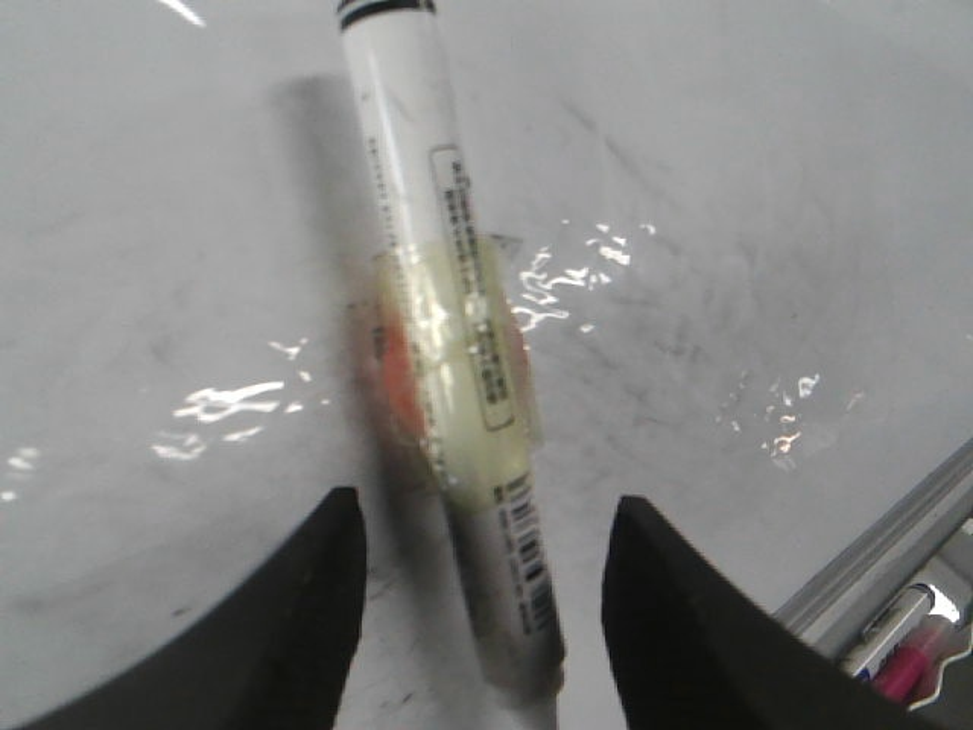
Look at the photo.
How far off are the gripper fingertips from the marker pen located at [443, 350]?
[1] 53 millimeters
[2] 32 millimeters
[3] 146 millimeters
[4] 88 millimeters
2
